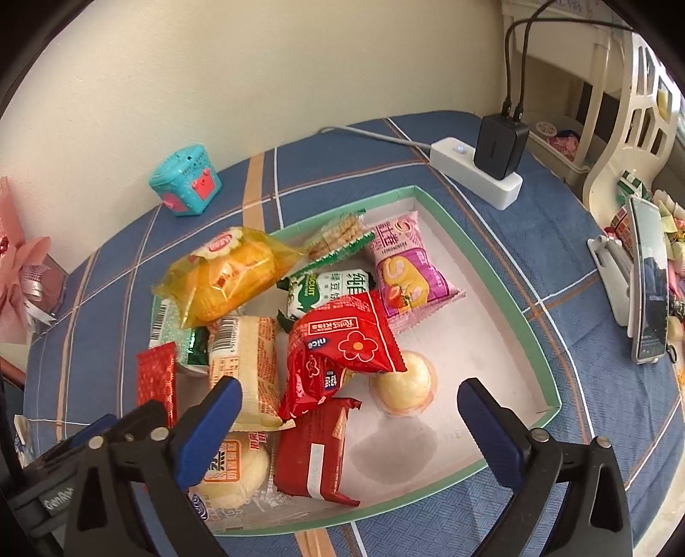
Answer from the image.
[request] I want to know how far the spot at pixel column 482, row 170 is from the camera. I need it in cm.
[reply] About 23.8 centimeters from the camera.
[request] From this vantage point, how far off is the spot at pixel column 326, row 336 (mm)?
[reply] Maybe 142 millimeters.
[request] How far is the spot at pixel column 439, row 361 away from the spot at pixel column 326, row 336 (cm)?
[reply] The distance is about 9.2 centimeters.
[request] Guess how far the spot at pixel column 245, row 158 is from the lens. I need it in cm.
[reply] Maybe 38.7 centimeters.
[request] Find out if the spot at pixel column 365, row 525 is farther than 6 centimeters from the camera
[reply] Yes
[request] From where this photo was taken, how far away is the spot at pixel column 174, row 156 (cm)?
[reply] The spot at pixel column 174, row 156 sits about 27.9 centimeters away.
